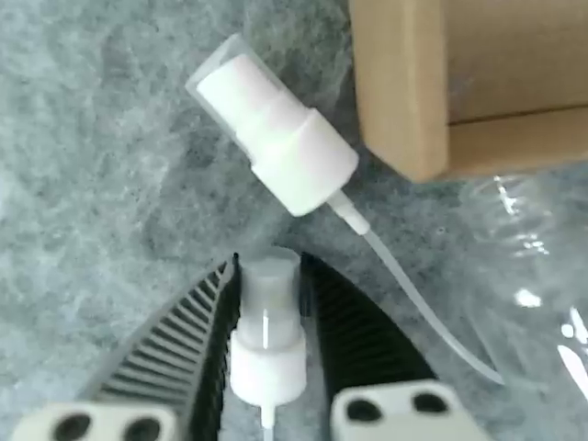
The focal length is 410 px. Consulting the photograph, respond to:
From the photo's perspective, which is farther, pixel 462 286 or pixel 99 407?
pixel 462 286

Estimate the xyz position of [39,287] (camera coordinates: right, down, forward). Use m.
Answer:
(-0.075, 0.018, 0.123)

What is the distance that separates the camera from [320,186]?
9.4cm

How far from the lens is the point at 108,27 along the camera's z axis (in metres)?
0.101

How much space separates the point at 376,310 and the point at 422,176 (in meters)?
0.050

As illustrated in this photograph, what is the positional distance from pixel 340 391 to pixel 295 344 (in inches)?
1.59

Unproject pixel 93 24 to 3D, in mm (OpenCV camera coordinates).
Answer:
(-48, -48, 101)

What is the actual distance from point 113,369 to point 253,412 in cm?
6.5

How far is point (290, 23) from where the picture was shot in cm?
10.0

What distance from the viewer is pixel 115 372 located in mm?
85

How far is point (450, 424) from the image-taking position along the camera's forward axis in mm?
71

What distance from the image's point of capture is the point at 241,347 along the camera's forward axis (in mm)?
121

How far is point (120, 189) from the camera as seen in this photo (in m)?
0.113

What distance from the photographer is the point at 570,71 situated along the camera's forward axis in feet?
0.339

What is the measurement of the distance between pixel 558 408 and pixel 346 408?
0.327ft

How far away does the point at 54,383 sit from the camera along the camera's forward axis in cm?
13.4

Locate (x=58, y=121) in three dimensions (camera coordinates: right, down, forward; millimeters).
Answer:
(-61, -27, 108)

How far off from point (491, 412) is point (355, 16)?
0.126 m

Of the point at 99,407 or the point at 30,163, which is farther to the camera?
the point at 30,163

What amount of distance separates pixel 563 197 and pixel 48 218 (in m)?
0.141
